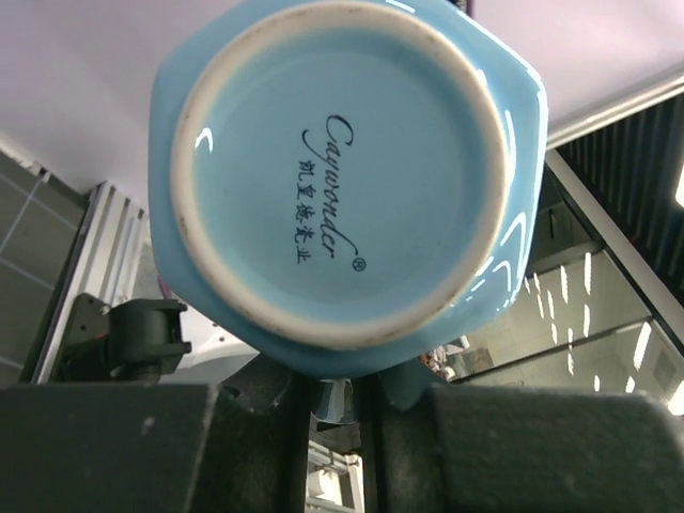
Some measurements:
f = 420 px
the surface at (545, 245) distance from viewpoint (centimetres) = 438
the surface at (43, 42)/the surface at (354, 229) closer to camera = surface at (354, 229)
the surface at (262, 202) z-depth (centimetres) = 7
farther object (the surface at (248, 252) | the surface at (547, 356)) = surface at (547, 356)
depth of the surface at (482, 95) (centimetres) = 6
